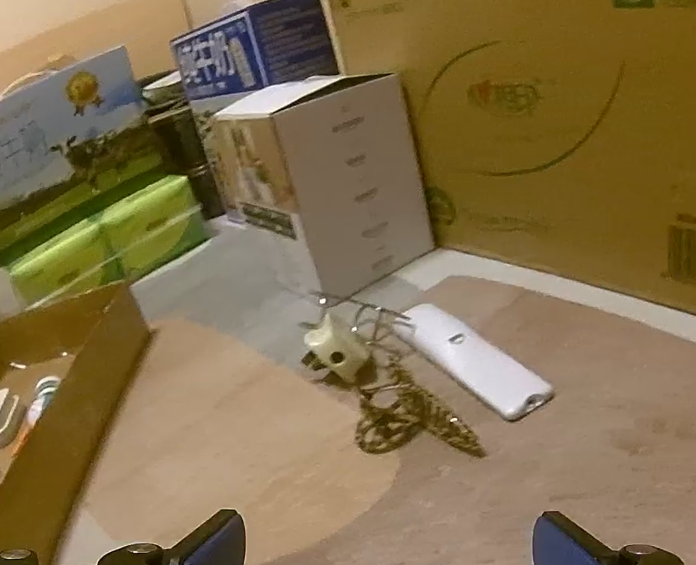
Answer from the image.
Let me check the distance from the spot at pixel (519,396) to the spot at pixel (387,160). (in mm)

258 mm

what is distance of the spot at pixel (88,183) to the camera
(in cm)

69.6 cm

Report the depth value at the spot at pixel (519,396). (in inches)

13.3 in

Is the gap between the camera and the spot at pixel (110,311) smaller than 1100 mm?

Yes

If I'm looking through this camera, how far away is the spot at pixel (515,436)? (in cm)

31.8 cm

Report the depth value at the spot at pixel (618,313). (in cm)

39.7 cm

